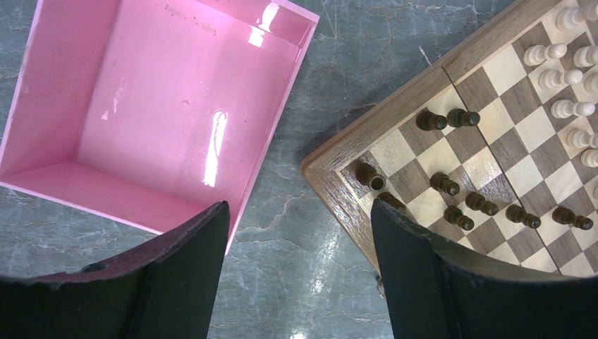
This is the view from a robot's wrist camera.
> Rotate the picture 90 degrees clockwise: which edge, top or bottom, is the dark pawn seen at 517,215 now closer to? Format: JSON
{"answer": "bottom"}
> Camera's-eye view: which sideways move, right or left, would risk hitting the dark pawn? Format: JSON
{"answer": "right"}
> If a hook dragged the pink tray seen at 156,79 horizontally until it lined up with the picture's centre, would it move left or right? Format: JSON
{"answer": "right"}
> The pink tray seen at 156,79 should sit in the middle of the final image. Adding canvas is not allowed, only trimming: which side, right or left? Format: JSON
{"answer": "right"}
